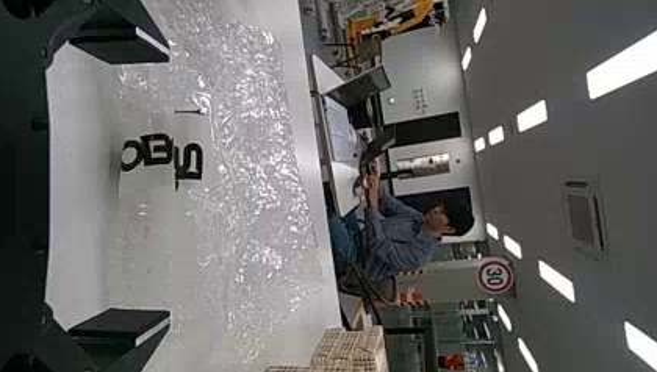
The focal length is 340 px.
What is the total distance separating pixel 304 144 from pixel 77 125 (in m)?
0.435

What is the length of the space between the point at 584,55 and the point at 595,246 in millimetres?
1958

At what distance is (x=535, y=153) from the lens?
497.7 centimetres

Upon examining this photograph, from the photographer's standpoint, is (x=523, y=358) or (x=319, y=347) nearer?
(x=319, y=347)

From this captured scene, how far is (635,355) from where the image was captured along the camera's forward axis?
10.402ft

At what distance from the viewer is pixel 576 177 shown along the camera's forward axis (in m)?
3.790

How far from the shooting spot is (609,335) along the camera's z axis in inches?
141.28

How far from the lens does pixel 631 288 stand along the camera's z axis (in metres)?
3.030

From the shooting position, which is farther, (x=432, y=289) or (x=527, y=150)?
(x=432, y=289)

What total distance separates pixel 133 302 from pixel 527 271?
23.813 ft

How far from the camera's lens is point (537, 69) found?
4.508 m

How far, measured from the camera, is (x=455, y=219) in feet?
6.140

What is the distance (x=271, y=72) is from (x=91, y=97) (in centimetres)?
20.3

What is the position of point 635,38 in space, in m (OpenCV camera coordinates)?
(2.344, -1.128, 2.535)

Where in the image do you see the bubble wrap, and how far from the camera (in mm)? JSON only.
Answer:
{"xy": [247, 155], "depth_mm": 316}

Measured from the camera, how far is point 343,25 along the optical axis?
5.615 metres

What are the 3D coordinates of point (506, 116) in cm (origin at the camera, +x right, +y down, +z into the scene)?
(332.0, -130.1, 626.1)
